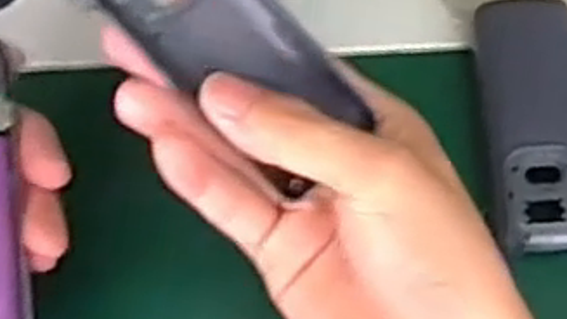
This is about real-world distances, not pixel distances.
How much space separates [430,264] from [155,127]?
0.093 m

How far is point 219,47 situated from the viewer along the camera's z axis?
0.354m

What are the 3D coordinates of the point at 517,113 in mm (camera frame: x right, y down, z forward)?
(92, -18, 423)

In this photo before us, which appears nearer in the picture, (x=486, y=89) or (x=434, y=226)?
(x=434, y=226)

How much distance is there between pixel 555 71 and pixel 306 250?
13.8 cm

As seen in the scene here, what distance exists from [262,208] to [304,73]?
0.047 m

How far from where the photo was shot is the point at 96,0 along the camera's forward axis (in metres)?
0.347

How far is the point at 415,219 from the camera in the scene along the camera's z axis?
315mm

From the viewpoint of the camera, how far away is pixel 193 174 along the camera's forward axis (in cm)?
34.6

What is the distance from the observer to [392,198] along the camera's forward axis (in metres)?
0.315

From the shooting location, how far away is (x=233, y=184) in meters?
0.358

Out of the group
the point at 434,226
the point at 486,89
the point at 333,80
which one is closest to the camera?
the point at 434,226

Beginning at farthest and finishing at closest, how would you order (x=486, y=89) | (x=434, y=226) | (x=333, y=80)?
(x=486, y=89) → (x=333, y=80) → (x=434, y=226)

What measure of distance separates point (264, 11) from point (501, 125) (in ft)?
0.388

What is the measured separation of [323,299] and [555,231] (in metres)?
0.104

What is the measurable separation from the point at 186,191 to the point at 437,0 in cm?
16.5

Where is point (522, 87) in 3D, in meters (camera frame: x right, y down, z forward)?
(0.096, -0.029, 0.428)

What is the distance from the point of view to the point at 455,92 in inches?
17.20

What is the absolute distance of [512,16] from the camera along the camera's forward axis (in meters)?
0.439

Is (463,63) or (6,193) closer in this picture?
(6,193)

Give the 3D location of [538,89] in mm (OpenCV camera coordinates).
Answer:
(102, -28, 427)

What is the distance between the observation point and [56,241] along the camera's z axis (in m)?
0.381
